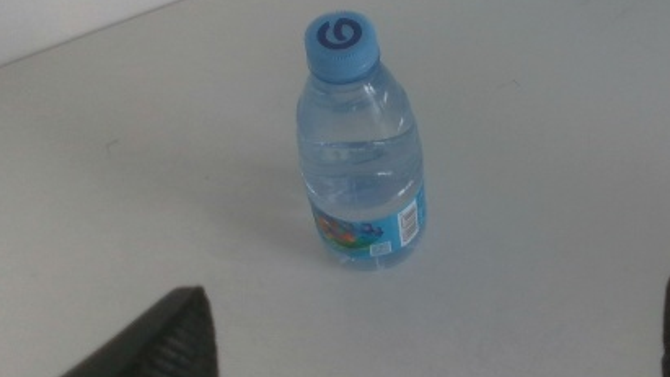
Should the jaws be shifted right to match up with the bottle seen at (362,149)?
no
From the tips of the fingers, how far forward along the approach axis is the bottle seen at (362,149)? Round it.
9 inches along the approach axis.
